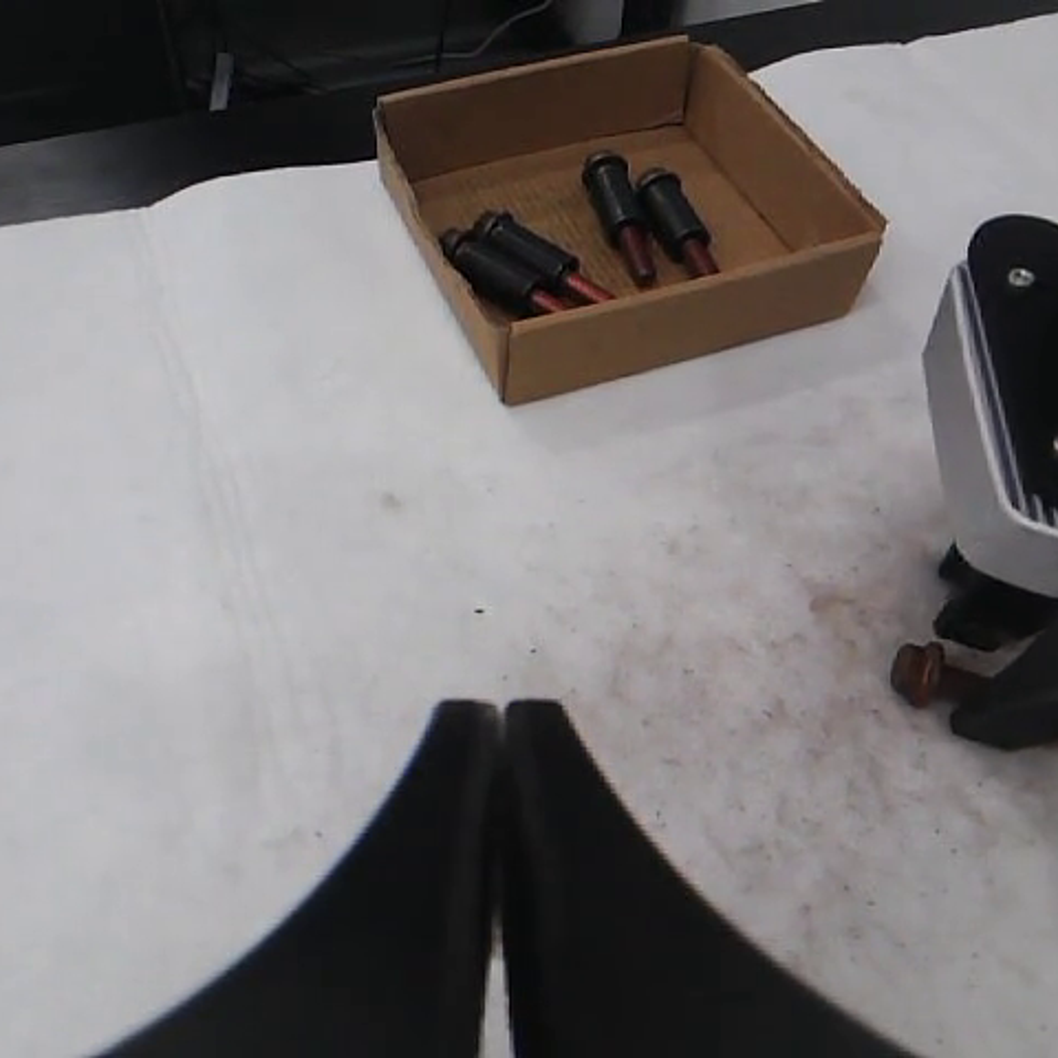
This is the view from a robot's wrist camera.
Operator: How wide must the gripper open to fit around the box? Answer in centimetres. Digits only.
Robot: 16.8
